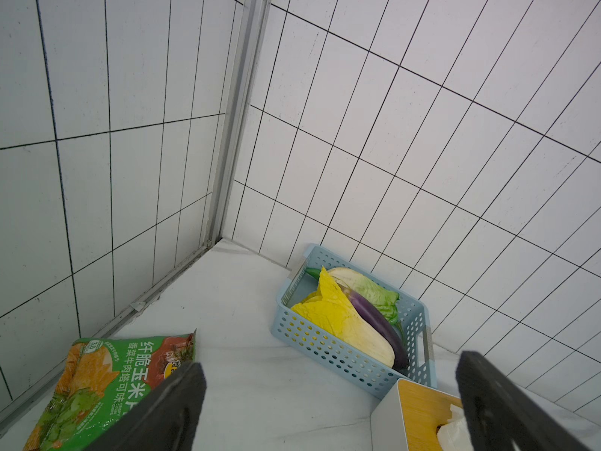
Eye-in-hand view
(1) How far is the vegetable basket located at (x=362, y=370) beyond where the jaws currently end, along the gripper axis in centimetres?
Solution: approximately 21.4 centimetres
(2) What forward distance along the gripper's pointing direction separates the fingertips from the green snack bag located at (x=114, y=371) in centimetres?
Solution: approximately 13.6 centimetres
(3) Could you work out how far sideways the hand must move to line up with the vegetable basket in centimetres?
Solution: right by 7.7 centimetres
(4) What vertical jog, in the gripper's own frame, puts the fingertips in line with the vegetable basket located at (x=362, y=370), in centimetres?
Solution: down by 30.4 centimetres
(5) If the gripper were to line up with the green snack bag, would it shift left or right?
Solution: left
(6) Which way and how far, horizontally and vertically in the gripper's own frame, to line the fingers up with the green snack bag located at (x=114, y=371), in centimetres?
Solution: left by 24.3 centimetres, then down by 19.5 centimetres
